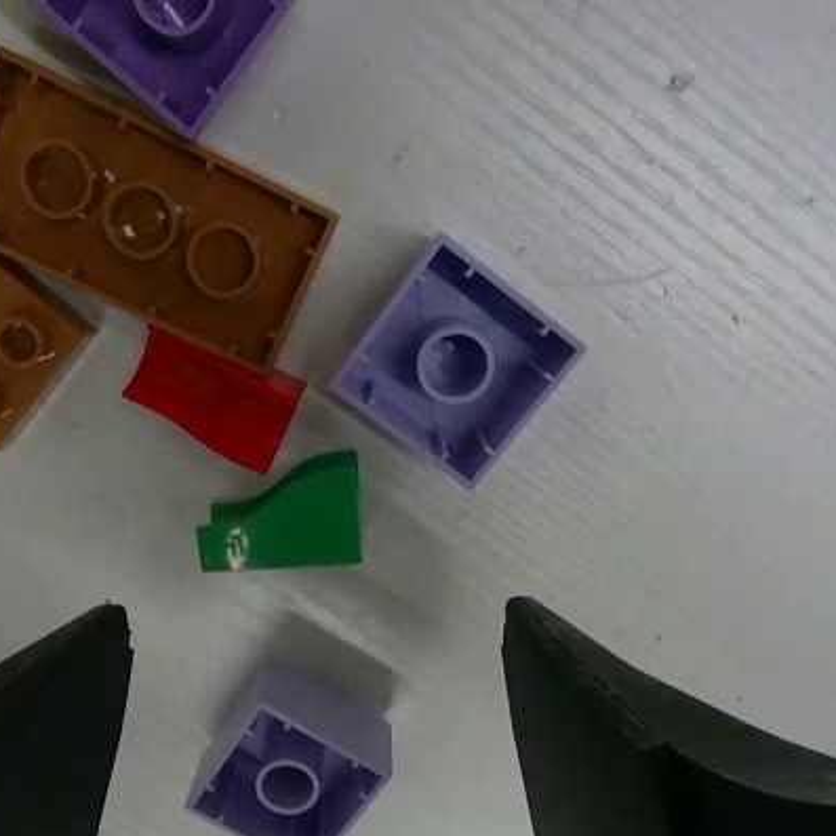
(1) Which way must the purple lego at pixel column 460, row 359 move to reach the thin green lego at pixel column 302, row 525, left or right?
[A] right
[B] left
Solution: [B] left
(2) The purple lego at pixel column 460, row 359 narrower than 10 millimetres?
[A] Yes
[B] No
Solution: [B] No
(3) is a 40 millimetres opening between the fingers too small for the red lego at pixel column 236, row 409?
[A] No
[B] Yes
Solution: [A] No
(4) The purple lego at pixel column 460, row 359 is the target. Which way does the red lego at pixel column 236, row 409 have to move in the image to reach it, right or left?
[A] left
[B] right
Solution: [B] right
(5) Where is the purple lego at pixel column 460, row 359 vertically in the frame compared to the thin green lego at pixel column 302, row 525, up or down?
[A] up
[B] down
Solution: [A] up
